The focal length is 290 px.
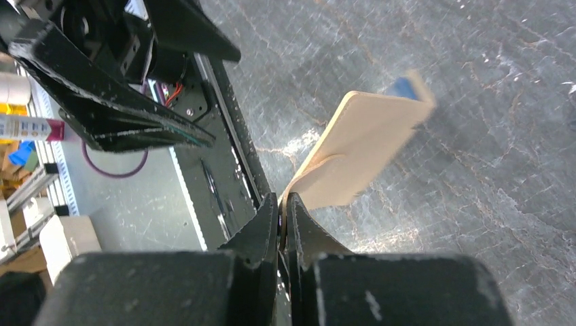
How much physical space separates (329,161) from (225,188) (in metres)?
0.31

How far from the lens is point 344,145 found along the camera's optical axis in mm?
160

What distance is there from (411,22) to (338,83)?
0.10 metres

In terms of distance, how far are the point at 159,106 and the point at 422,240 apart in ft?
0.95

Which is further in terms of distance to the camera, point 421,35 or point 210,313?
point 421,35

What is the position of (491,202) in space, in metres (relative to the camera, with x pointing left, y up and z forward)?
(-0.202, -0.038, 0.287)

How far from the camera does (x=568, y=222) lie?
26.0 cm

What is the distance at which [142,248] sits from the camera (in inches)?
21.60

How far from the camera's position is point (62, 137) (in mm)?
677

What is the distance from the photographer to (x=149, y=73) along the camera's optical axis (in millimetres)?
428

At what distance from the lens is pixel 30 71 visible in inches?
5.55

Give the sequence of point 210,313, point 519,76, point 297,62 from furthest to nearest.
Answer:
point 297,62, point 519,76, point 210,313

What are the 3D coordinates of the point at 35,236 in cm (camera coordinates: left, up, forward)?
(62.7, -17.9, 72.6)

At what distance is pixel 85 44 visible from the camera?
19.3 centimetres

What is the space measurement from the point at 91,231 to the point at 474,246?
0.69m

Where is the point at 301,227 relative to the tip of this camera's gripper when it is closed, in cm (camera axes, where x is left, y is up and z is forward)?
(-0.6, -0.3, -5.4)

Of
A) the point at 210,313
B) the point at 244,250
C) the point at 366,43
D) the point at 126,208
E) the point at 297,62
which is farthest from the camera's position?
the point at 126,208

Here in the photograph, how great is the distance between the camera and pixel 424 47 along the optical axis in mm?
311

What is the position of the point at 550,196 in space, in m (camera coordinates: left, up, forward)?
(-0.241, -0.030, 0.265)

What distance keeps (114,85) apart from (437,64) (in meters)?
0.30

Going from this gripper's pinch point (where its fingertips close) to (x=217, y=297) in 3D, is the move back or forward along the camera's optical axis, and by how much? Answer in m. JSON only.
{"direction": "back", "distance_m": 0.119}

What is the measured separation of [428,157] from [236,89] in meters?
0.28

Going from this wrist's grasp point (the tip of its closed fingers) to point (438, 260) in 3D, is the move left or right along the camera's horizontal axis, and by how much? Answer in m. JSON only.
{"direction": "right", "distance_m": 0.018}

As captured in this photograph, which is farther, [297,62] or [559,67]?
[297,62]

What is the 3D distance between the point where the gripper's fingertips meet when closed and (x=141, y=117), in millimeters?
117

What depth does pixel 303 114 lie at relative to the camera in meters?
0.38
